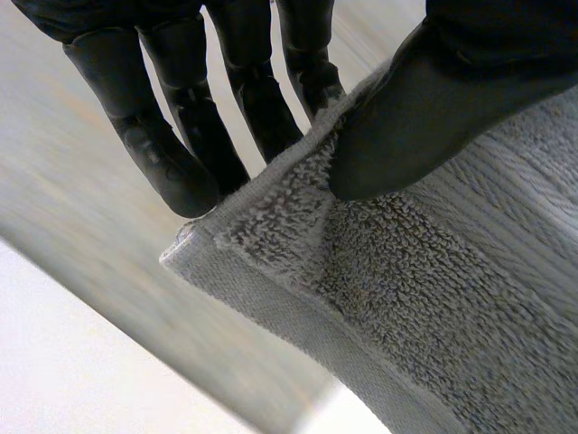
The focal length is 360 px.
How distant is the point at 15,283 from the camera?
50.6 cm

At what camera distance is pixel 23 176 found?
20.32 inches

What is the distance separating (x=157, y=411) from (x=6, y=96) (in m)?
0.499

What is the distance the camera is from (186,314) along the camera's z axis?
56.2 centimetres

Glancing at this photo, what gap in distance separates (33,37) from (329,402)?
713mm

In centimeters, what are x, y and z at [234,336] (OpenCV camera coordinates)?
(-9.0, 19.0, 57.5)

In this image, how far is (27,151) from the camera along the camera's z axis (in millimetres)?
512

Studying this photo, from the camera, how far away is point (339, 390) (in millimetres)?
595

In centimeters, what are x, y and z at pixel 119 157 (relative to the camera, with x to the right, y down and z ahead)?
(-25.3, -9.2, 52.3)

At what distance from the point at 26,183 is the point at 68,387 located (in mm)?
300

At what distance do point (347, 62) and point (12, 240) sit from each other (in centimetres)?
56.7

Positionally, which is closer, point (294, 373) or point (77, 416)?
point (77, 416)

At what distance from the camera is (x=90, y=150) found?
51.9 centimetres

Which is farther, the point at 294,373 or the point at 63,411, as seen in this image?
the point at 294,373

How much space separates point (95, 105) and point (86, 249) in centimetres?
21.4

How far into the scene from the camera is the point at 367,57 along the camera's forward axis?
53.7 cm

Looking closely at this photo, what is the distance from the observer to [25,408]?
48.2 cm

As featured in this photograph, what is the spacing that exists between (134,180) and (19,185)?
0.165 metres

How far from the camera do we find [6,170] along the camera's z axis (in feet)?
1.683

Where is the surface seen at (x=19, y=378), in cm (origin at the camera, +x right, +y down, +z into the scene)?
(-37.4, 21.9, 48.6)
